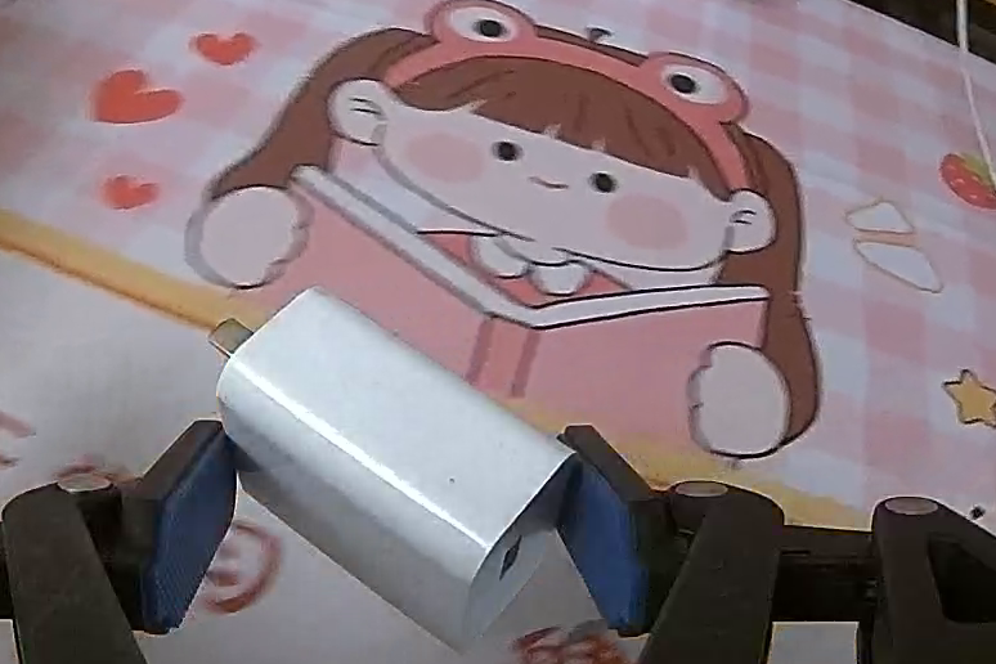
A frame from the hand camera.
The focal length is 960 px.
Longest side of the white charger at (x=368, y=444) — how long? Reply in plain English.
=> Approximately 0.051 m.
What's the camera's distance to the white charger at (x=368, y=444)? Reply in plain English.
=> 0.125 m or so.
